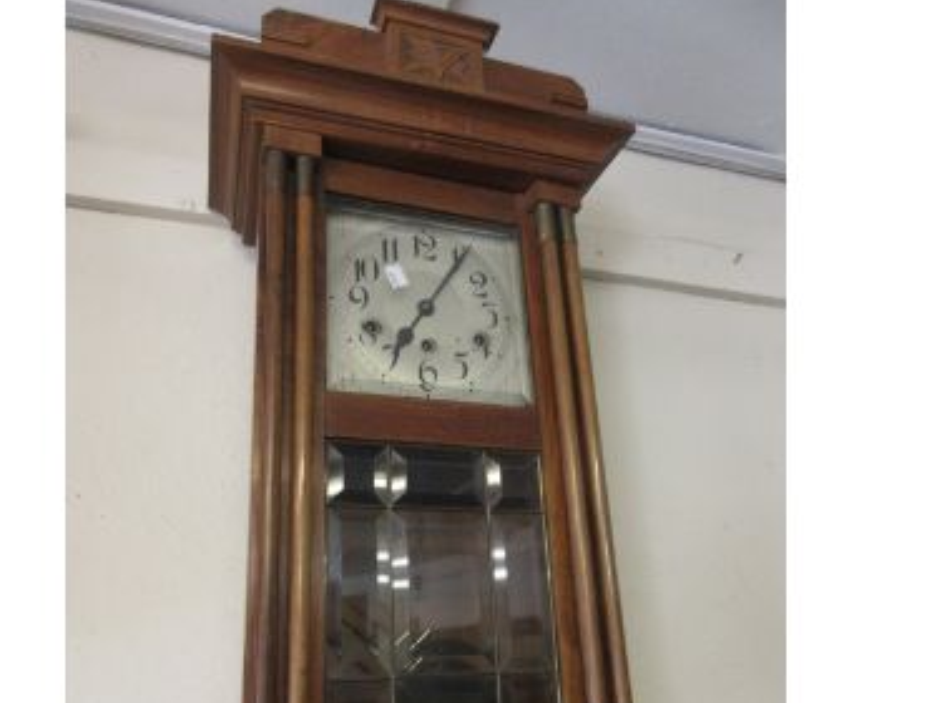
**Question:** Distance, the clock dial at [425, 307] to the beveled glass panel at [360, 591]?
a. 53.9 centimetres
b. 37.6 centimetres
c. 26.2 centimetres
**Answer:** c

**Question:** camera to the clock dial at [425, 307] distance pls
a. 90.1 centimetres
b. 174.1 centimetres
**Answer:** a

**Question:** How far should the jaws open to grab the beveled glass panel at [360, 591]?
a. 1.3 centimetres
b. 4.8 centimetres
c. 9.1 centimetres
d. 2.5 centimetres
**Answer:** b

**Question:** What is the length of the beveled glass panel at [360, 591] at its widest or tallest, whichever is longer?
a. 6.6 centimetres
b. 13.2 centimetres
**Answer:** b

